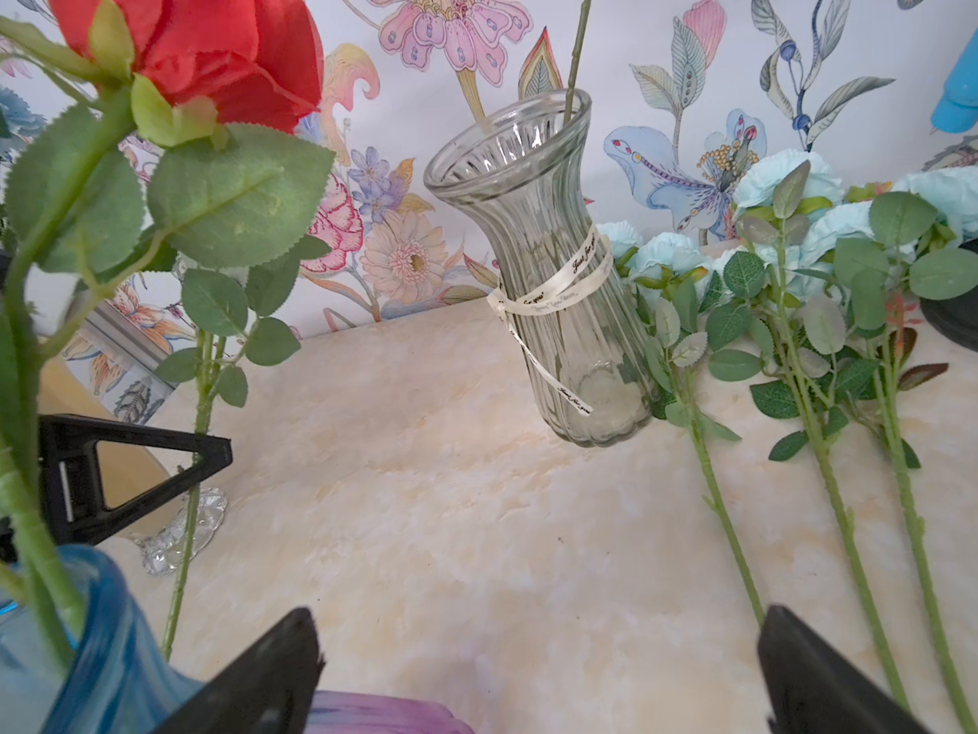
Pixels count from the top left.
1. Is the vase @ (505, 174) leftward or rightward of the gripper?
Left.
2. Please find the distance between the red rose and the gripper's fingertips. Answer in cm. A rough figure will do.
Approx. 18cm.
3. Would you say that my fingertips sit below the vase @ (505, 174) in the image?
Yes.
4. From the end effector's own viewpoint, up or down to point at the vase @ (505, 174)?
Up.
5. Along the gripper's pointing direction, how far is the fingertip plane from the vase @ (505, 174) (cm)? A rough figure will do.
Approx. 17cm.
